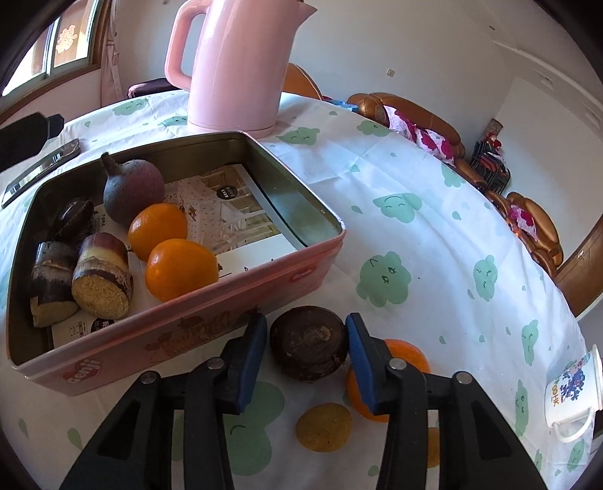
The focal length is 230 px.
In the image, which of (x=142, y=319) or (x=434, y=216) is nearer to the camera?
(x=142, y=319)

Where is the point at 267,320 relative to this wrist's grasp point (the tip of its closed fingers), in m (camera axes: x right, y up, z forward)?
(-0.022, 0.002, -0.001)

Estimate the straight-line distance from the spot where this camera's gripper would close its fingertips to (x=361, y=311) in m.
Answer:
0.043

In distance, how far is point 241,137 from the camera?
18.2 centimetres

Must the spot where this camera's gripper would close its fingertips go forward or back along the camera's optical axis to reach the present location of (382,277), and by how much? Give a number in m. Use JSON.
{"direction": "forward", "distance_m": 0.046}

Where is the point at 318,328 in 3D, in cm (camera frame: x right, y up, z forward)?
(0.7, -3.3, 10.9)

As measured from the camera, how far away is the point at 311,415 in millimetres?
87

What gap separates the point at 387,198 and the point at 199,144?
213 millimetres

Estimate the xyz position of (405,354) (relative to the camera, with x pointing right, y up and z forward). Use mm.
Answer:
(50, -47, 100)

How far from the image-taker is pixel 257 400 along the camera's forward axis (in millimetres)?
98

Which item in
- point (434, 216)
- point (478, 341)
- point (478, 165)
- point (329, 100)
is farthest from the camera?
point (478, 165)

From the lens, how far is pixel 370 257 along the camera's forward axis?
0.187 meters

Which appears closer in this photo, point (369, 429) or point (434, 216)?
point (369, 429)

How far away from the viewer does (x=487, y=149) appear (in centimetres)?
251.0

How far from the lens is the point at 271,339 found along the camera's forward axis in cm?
11.0

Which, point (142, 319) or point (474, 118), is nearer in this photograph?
point (142, 319)

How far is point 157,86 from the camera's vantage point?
108.6 centimetres

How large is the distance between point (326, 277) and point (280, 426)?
102 mm

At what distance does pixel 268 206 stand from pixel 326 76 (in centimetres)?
250.1

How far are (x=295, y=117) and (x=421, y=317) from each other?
0.334 m

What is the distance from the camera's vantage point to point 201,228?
157 millimetres

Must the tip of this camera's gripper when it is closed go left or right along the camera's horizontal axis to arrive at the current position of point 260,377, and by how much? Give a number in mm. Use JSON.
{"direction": "left", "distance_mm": 23}

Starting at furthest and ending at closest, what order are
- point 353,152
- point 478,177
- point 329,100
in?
point 478,177, point 329,100, point 353,152

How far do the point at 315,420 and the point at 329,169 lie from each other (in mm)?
261

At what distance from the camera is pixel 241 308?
4.12 inches

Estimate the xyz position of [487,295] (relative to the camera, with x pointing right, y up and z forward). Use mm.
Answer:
(214, -42, 206)

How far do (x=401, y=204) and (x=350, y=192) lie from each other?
0.208 ft
